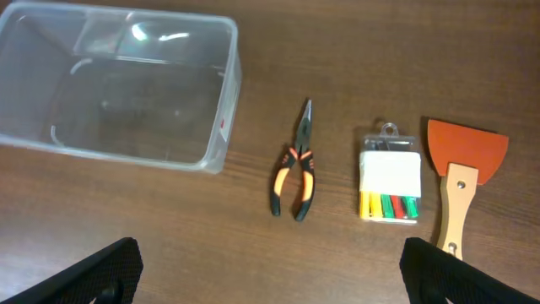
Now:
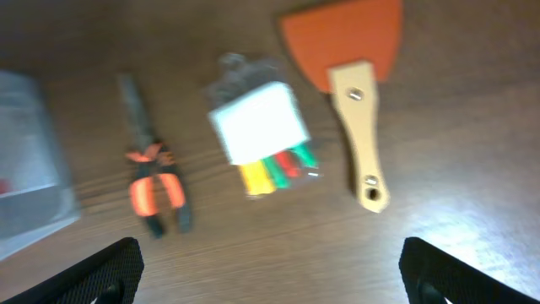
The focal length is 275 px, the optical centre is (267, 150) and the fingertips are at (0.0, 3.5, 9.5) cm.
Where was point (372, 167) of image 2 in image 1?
[456, 238]
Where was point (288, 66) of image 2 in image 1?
[421, 148]
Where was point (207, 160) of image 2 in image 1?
[335, 180]
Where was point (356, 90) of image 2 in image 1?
[462, 183]
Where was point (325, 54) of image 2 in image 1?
[450, 152]
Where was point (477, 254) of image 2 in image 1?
out of view
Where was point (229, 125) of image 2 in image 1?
[372, 164]
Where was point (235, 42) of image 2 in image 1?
[391, 118]
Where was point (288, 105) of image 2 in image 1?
[418, 170]
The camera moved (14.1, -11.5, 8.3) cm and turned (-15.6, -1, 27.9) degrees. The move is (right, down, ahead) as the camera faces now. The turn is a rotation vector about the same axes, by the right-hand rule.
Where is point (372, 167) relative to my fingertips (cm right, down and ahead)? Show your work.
Same point in image 1: (456, 238)
Lens distortion: small
Corrected for the turn = (456, 238) rotated by (15.6, 1, -27.9) degrees = (464, 65)
Shift in y = 65 - 167 = -102 px
Pixels from centre = 65 - 150 = -85 px
Depth = (focal length * move down - pixels from centre * move ahead) / shift = (275 * (-11.5) - (-85) * 8.3) / (-102) = (-3162.5 - (-705.5)) / (-102) = -2457 / (-102) = 24.1 cm
Right of the camera = (x - centre x) * depth / focal length = (372 - 267) * 24.1 / 275 = 9.2 cm
Down from the camera = (y - centre y) * depth / focal length = (167 - 150) * 24.1 / 275 = 1.5 cm
Offset = (right, down, depth) - fingertips = (9.2, 1.5, 24.1) - (0.0, 3.5, 9.5) = (9.2, -2.0, 14.6) cm
If I closed now, would that point be between the fingertips? no
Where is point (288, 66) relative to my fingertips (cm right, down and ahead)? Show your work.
Same point in image 1: (421, 148)
Lens distortion: small
Corrected for the turn = (421, 148) rotated by (15.6, 1, -27.9) degrees = (400, -8)
Shift in x = 400 - 288 = 112 px
Pixels from centre = 400 - 267 = 133 px
Depth = (focal length * move right - pixels from centre * move ahead) / shift = (275 * 14.1 - 133 * 8.3) / 112 = (3877.5 - 1103.9) / 112 = 2773.6 / 112 = 24.8 cm
Right of the camera = (x - centre x) * depth / focal length = (288 - 267) * 24.8 / 275 = 1.9 cm
Down from the camera = (y - centre y) * depth / focal length = (66 - 150) * 24.8 / 275 = -7.6 cm
Offset = (right, down, depth) - fingertips = (1.9, -7.6, 24.8) - (0.0, 3.5, 9.5) = (1.9, -11.1, 15.3) cm
If I closed now, would that point be between the fingertips? no
